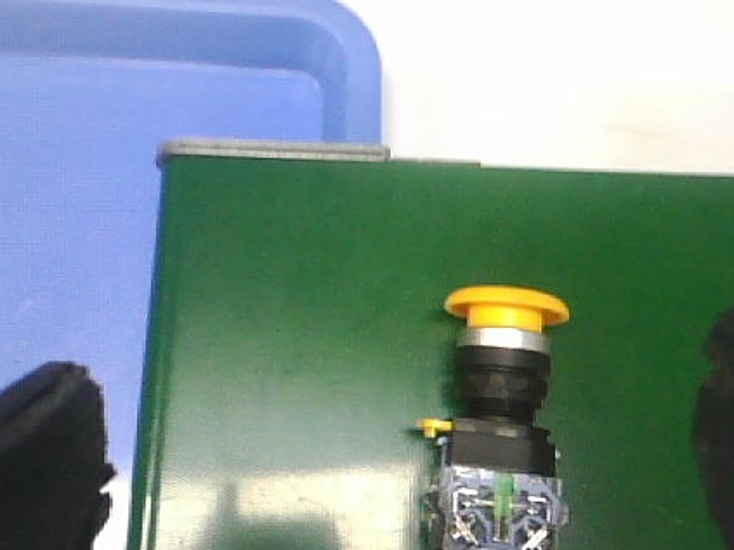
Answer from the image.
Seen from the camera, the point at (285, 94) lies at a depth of 36.5 centimeters.
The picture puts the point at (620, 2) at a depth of 39.3 centimeters.
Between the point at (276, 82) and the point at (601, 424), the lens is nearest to the point at (601, 424).
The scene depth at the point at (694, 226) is 29.0 centimeters.
